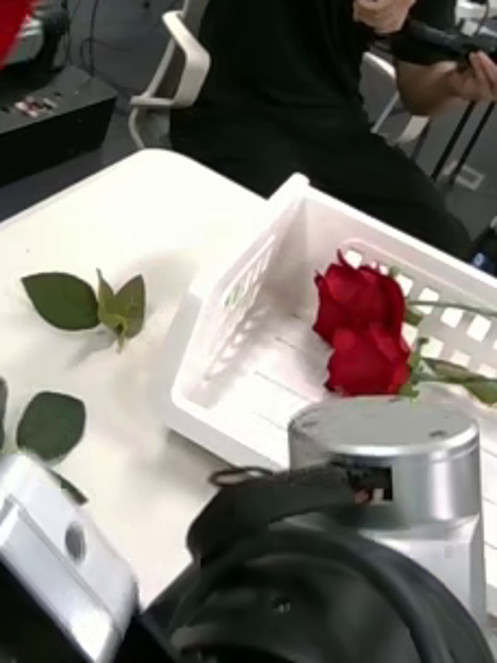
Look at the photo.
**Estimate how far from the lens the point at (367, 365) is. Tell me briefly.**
695 mm.

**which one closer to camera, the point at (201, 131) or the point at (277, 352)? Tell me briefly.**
The point at (277, 352), I think.

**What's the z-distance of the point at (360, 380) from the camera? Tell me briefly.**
Around 699 mm.

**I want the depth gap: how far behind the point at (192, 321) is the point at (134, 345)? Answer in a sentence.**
The gap is 109 mm.

